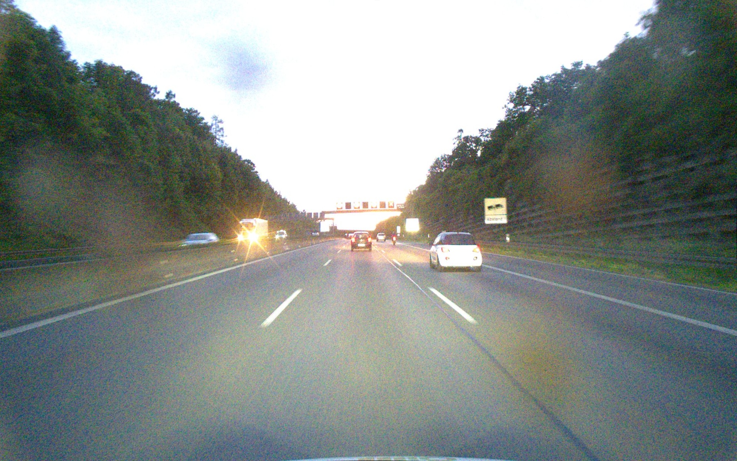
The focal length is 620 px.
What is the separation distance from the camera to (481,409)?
212 inches

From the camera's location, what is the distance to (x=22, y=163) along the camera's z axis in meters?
69.1

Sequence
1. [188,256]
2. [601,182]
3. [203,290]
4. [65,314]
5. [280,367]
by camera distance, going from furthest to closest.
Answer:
[601,182]
[188,256]
[203,290]
[65,314]
[280,367]

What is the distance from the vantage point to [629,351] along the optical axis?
312 inches

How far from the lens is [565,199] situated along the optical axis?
4387cm

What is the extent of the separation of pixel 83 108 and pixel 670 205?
7034 cm

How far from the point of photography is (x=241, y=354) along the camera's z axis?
7652mm

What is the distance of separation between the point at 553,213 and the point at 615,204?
431 inches

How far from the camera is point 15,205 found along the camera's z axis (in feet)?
208

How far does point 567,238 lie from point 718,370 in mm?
29892

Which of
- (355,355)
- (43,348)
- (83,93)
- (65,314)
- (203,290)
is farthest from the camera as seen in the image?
(83,93)

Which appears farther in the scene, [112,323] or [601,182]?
[601,182]

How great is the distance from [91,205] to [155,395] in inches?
2976

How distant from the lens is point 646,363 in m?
7.13

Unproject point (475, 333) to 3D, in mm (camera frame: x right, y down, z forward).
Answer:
(1510, 1510, 9242)

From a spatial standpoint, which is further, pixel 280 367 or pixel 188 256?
pixel 188 256

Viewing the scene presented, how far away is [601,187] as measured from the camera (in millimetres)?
37967

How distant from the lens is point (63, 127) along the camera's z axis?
74.8m

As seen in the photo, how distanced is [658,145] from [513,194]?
98.7 feet

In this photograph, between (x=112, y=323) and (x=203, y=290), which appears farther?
(x=203, y=290)

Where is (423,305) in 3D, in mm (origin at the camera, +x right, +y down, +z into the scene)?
(992, 1518, 12510)

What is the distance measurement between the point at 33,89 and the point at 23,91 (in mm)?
1156

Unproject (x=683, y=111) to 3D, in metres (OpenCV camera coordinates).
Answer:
(15.32, -5.42, 30.77)
